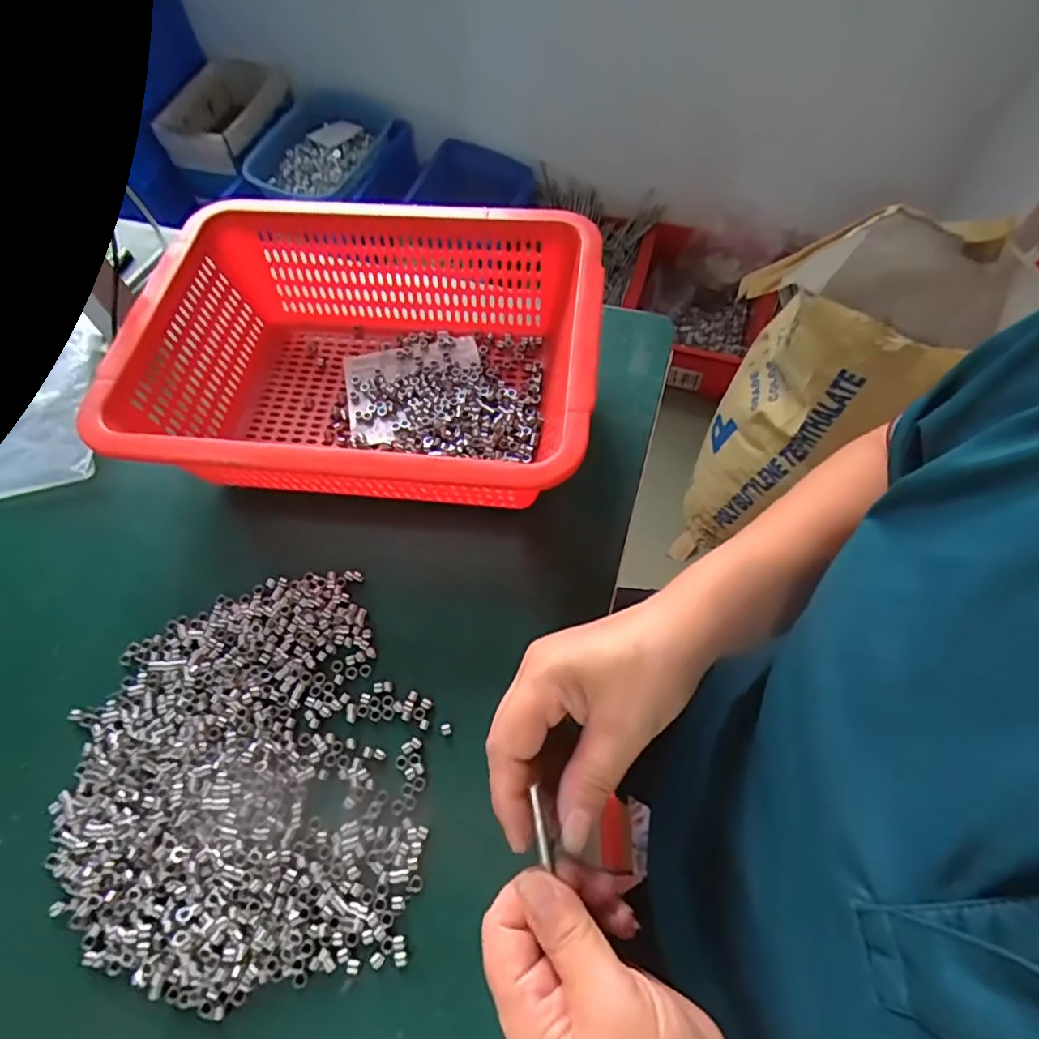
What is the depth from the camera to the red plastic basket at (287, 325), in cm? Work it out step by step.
Opposite edges: (107, 352), (598, 391)
Real span across the view: about 35.1 cm
Span in the image = sqrt((598 - 107)^2 + (391 - 352)^2) = 493 px
Focal length: about 590 px
Distance = focal length * real span / span in the image = 590 * 35.1 / 493 = 42.0 cm
